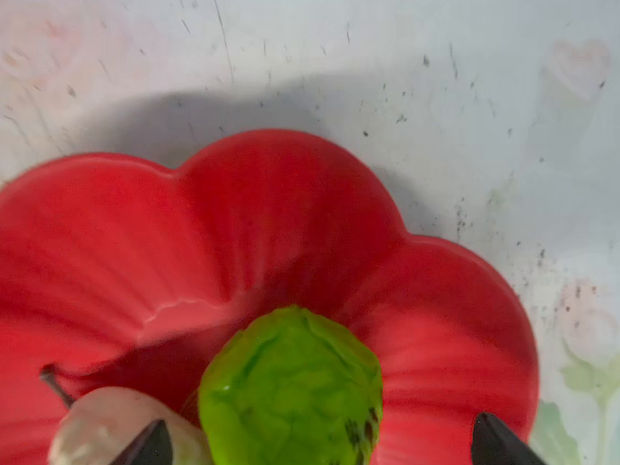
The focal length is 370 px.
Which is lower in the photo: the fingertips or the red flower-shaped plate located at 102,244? In the photo, the fingertips appear lower than the red flower-shaped plate located at 102,244.
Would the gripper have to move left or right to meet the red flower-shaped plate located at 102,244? The answer is left.
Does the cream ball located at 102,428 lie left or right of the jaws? Hmm, left.
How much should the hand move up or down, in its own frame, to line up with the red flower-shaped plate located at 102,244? You need 0.010 m up.
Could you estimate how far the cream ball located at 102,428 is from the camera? About 0.140 m.
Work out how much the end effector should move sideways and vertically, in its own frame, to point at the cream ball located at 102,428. The gripper should go 0.080 m left and 0.040 m down.
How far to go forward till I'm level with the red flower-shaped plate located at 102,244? 0.076 m along the approach axis.
